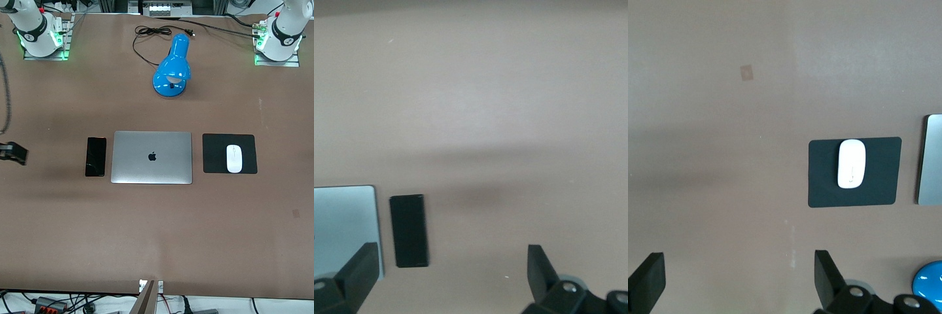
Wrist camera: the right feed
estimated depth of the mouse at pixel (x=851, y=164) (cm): 56.1
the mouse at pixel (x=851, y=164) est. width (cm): 6.1
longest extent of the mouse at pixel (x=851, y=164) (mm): 111
